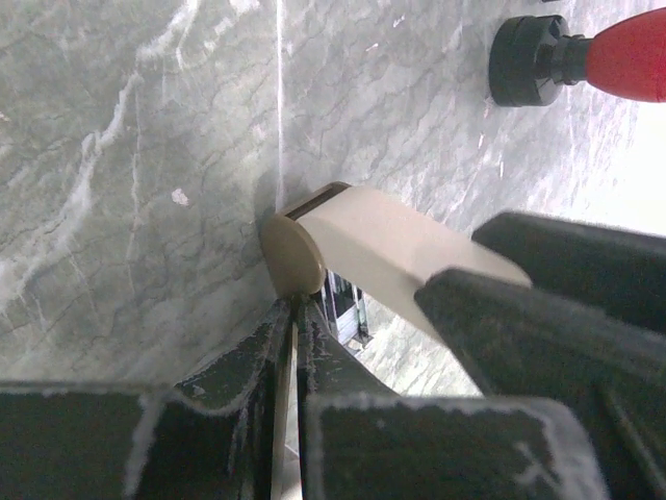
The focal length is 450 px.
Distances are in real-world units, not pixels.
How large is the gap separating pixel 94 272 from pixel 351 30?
108 mm

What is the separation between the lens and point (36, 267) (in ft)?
0.318

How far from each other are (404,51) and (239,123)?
0.078m

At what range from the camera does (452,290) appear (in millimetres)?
92

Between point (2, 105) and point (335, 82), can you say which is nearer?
point (2, 105)

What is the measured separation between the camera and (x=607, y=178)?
15.68 inches

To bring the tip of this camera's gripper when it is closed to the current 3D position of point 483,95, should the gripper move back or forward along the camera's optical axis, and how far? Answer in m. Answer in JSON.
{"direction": "forward", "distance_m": 0.068}

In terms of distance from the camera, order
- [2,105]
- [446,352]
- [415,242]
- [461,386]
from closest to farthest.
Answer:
1. [2,105]
2. [415,242]
3. [446,352]
4. [461,386]

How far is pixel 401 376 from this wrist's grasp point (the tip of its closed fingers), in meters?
0.099

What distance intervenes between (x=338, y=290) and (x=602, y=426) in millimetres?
93

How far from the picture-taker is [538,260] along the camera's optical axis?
10.7 cm

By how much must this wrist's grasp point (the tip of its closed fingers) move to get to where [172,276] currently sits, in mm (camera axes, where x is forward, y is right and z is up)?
(-27, -31, 11)

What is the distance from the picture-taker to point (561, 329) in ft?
0.259

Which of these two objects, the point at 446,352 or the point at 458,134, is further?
the point at 446,352

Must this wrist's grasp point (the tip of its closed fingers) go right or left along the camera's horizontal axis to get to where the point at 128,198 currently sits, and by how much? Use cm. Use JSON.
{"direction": "left", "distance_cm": 3.8}

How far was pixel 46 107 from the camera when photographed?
0.091 metres

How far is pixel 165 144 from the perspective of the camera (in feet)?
0.366

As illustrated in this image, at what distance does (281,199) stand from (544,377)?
0.090 meters

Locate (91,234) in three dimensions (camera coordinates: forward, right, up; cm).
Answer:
(10.4, -5.7, 0.4)

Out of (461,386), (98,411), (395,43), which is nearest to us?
(98,411)

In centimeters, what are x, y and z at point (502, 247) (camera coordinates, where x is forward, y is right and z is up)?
(11.2, 4.1, 0.1)

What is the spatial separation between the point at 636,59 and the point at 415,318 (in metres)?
0.151

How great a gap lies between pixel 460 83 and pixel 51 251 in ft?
0.567

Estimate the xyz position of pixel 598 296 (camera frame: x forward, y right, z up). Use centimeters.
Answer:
(10.2, 5.9, -1.0)

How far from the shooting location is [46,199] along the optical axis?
0.095 meters

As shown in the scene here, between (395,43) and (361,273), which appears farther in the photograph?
(395,43)

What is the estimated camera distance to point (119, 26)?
9.8 cm
